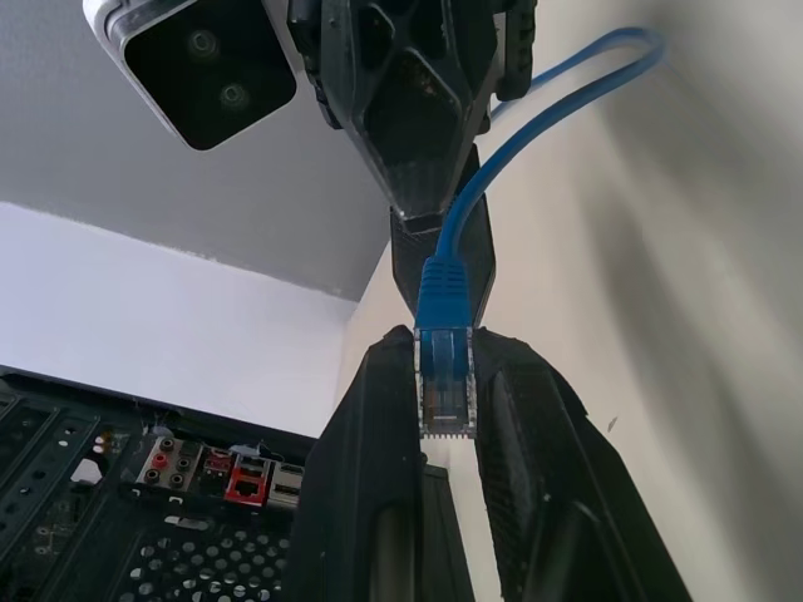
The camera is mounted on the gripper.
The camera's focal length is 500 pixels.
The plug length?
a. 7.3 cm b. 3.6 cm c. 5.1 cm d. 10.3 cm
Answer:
b
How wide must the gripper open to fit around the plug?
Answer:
1.0 cm
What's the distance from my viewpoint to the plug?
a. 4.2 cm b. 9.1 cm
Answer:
b
